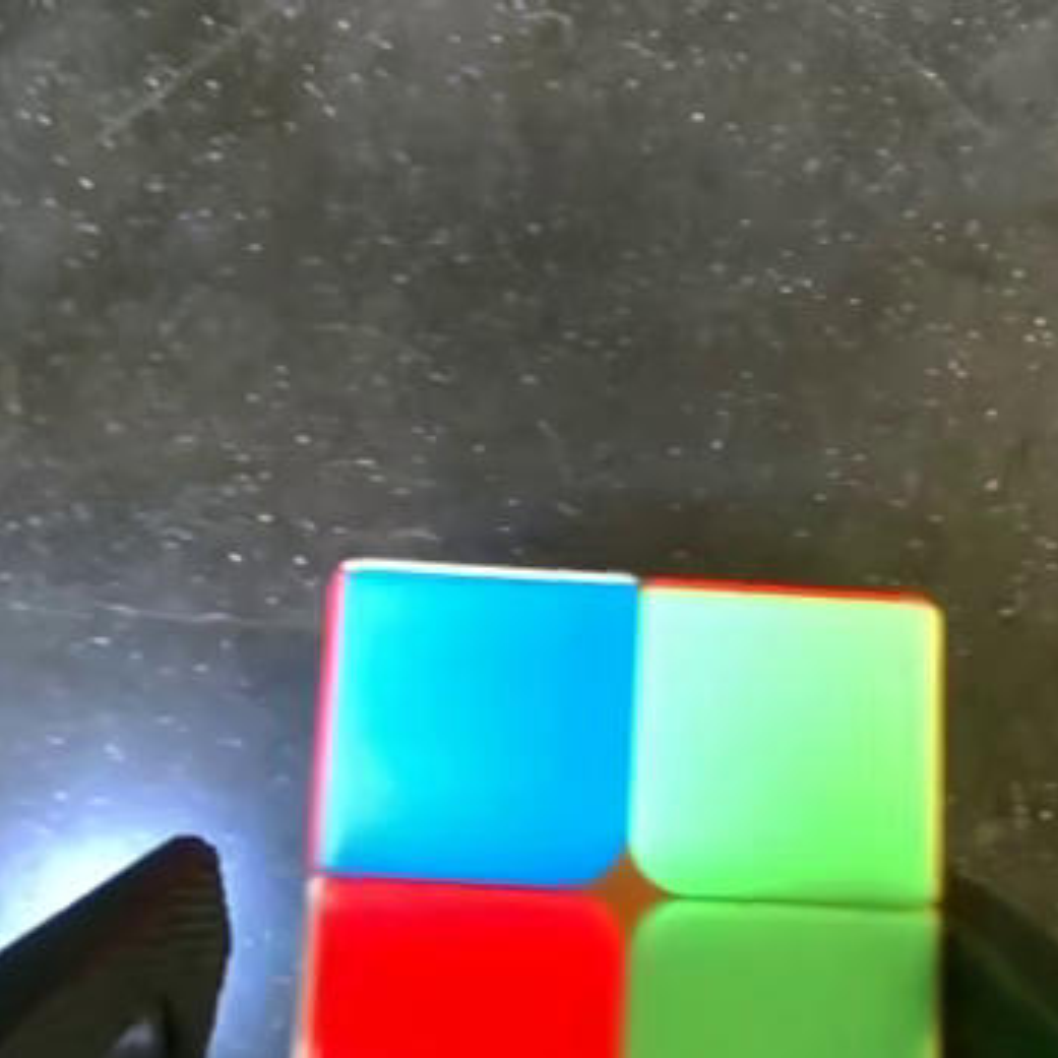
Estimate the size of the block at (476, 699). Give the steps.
Physical size ≈ 2.4 cm
Edge pixels: (467, 882), (484, 572)
Size in pixels = √((484 - 467)² + (882 - 572)²) = 310 px
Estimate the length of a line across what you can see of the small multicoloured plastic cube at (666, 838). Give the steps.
Physical size ≈ 4.9 cm
Edge pixels: (313, 828), (941, 846)
Size in pixels = √((941 - 313)² + (846 - 828)²) = 628 px
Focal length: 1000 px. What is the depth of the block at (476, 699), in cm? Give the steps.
Distance = focal length × physical size / size in pixels = 1000 × 2.4 / 310 = 7.7 cm
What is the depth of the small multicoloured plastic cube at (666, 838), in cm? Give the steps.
Distance = focal length × physical size / size in pixels = 1000 × 4.9 / 628 = 7.8 cm
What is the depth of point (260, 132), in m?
0.138
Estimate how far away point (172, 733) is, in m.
0.126
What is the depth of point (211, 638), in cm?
12.8
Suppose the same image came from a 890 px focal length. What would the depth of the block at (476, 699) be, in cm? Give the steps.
Distance = focal length × physical size / size in pixels = 890 × 2.4 / 310 = 6.9 cm
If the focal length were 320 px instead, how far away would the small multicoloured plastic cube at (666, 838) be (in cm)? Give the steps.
Distance = focal length × physical size / size in pixels = 320 × 4.9 / 628 = 2.5 cm
